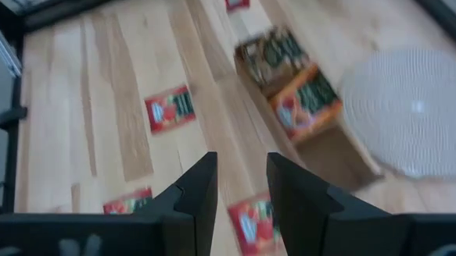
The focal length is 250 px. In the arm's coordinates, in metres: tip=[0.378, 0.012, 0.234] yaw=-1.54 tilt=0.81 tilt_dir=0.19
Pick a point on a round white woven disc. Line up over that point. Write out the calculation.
Round white woven disc: pixel (403, 92)
Going straight down, the gripper lands at: (257, 210)
Gap right in the picture ≈ 0.213 m
Gap up in the picture ≈ 0.152 m
Picture right, in the arm's axes = (cos(yaw), sin(yaw)) = (cos(-1.54), sin(-1.54)) = (0.031, -1.000)
Picture up, in the arm's axes = (-sin(yaw), cos(yaw)) = (1.000, 0.031)
Move = gap right × picture right + gap up × picture up = 0.213 × (0.031, -1.000) + 0.152 × (1.000, 0.031) = (0.159, -0.208) m
New position = tip + move = (0.378, 0.012) + (0.159, -0.208) = (0.537, -0.196) m
Length of the move = √(0.159² + (-0.208)²) = 0.262 m
Already lined up (within 0.02 m)? 0.262 ≥ 0.02, so no
